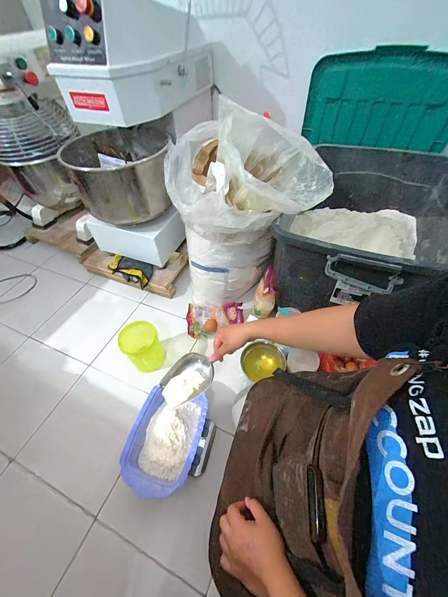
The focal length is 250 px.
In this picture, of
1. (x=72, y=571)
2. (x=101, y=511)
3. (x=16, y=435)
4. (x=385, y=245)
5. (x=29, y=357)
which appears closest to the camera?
(x=72, y=571)

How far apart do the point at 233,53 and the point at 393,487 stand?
48.30 inches

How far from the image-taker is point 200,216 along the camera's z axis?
2.043ft

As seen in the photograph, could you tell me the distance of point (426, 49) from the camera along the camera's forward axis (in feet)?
2.67

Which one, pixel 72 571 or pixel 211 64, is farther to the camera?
pixel 211 64

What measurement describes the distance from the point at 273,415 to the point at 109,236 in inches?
34.37

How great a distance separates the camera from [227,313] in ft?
2.94

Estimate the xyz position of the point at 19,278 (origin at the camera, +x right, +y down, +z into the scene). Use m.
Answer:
(-0.891, -0.085, 1.077)

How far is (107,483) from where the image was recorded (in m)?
0.65

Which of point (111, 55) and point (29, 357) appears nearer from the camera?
point (111, 55)

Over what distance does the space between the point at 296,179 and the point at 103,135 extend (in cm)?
70.7

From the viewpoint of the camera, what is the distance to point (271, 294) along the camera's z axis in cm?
81.6

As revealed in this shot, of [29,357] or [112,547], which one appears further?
[29,357]

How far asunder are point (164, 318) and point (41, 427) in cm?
48.5

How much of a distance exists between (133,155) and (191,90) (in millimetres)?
287

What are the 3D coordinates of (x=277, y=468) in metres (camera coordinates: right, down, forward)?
(0.101, 0.318, 0.464)

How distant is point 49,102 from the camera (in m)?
0.94

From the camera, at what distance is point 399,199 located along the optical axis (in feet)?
3.26

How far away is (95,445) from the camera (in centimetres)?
70.0

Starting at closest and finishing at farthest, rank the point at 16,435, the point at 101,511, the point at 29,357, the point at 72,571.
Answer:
the point at 72,571 → the point at 101,511 → the point at 16,435 → the point at 29,357

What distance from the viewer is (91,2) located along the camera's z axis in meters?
0.55

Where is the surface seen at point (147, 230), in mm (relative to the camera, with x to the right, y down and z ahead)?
(-282, -252, 917)

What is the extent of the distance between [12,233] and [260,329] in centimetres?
151.3
